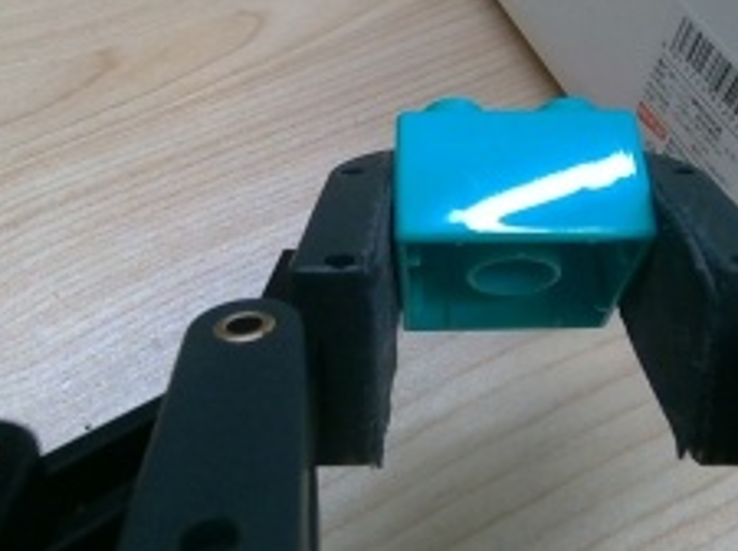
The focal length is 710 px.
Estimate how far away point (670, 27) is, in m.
0.135
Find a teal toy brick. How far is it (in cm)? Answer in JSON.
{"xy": [523, 227], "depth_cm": 8.7}
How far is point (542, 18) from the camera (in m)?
0.182
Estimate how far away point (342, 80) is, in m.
0.197
